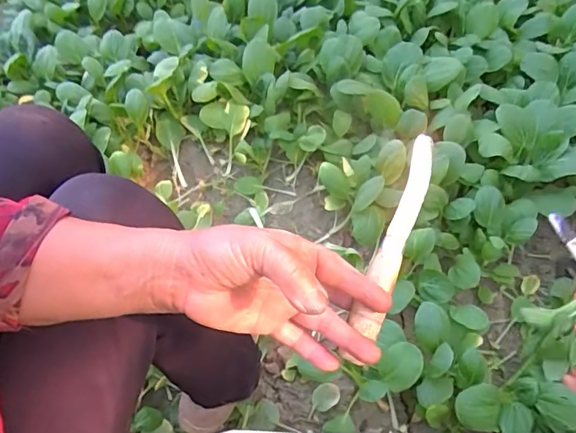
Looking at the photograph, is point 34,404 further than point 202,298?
Yes

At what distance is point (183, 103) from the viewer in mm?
1027

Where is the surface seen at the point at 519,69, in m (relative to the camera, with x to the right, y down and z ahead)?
(0.526, -0.333, 1.106)

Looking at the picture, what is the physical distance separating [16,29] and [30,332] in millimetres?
921

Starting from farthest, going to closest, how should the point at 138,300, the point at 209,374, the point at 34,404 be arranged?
1. the point at 209,374
2. the point at 34,404
3. the point at 138,300

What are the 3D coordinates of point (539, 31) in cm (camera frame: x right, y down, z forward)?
(62.5, -46.0, 120.6)

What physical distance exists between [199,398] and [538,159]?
0.741m

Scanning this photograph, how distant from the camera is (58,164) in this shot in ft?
1.495

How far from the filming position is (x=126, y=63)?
3.175 feet

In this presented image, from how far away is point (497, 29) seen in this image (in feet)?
3.679

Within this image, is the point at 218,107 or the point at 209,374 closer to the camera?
the point at 209,374

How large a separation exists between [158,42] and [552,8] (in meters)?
0.996

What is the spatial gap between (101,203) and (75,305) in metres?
0.095

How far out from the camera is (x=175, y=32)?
1.037 metres

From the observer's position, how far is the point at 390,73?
1.003 m

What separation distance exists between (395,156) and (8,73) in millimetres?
805

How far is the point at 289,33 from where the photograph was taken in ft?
3.549

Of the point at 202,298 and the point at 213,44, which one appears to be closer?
the point at 202,298

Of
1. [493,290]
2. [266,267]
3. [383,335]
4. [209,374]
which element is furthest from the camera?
[493,290]

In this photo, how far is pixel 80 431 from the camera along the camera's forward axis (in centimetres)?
37.6

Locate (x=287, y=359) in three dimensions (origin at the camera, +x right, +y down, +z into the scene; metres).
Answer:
(-0.001, 0.233, 0.791)

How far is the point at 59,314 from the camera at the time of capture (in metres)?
0.338

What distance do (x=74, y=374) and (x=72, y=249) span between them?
4.18 inches
